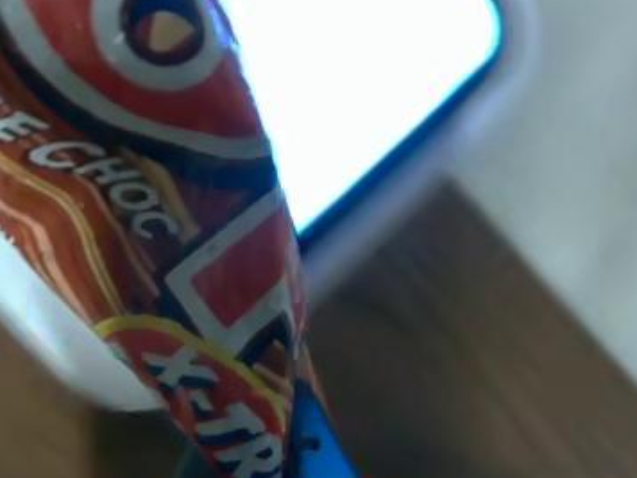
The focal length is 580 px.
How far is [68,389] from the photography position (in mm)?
143

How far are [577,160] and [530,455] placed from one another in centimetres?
11.4

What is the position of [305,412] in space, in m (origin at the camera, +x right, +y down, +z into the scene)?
(-0.002, 0.024, 0.082)

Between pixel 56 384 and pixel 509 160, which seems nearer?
pixel 56 384

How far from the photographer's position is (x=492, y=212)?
235mm

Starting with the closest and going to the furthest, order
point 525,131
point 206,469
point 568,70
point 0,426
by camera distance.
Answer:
point 206,469, point 0,426, point 568,70, point 525,131

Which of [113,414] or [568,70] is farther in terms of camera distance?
[568,70]

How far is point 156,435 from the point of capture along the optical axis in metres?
0.154

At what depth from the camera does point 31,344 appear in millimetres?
139

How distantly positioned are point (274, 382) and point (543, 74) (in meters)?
0.146

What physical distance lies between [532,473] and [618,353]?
0.219 ft

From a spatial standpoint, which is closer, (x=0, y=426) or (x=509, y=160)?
(x=0, y=426)

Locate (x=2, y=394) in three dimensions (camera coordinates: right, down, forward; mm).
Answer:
(-77, 38, 134)

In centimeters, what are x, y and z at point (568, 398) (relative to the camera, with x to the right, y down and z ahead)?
(10.0, 6.5, 25.1)

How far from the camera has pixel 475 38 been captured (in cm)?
12.1

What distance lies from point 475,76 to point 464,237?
0.390 ft

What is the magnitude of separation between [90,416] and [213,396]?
3.82 inches

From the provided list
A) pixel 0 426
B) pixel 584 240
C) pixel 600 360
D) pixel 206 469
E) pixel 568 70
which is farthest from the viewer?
pixel 600 360

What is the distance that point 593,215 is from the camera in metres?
0.210

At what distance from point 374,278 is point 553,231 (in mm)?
71

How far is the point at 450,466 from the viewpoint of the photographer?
209 mm

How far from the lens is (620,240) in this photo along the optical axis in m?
0.211

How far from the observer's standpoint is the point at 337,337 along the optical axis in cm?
19.3
